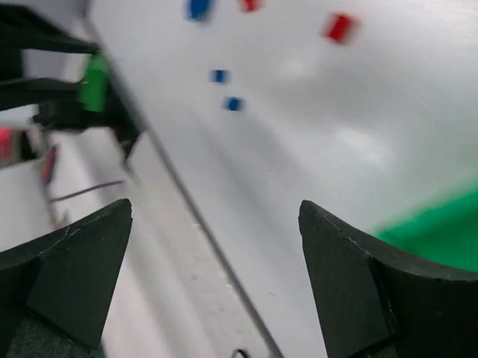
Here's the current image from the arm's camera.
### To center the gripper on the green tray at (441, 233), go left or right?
Right, judging by the image.

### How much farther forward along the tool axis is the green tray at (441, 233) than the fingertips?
Still 3.9 cm.

